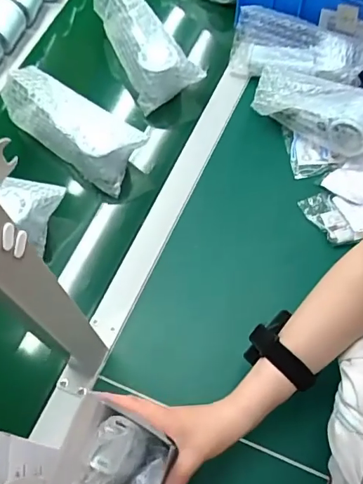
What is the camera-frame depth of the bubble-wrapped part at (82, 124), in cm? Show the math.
Edge pixels: (2, 89), (126, 164)
Physical size across the line of sight ≈ 20.7 cm
Apparent size = √((126 − 2)² + (164 − 89)²) = 145 px
Focal length ≈ 470 px
Depth = focal length × physical size / apparent size = 470 × 20.7 / 145 = 67.1 cm
